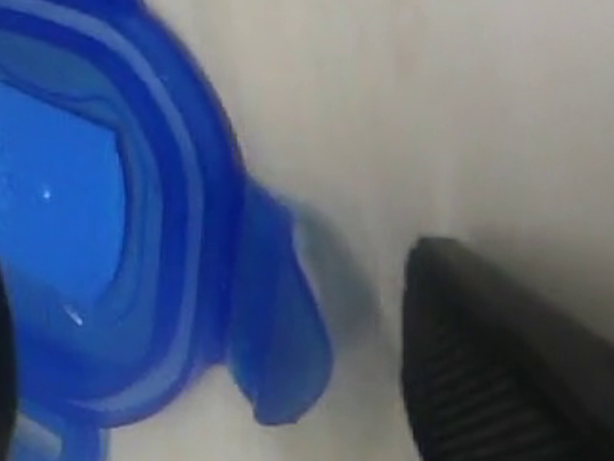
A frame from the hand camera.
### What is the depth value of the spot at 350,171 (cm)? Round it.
Approximately 14 cm

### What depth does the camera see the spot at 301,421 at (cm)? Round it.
Approximately 16 cm

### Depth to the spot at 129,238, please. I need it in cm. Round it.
Approximately 16 cm

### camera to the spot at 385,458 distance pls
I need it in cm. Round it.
Approximately 15 cm

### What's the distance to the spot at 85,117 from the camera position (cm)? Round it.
Approximately 15 cm

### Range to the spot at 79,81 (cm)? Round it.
Approximately 15 cm

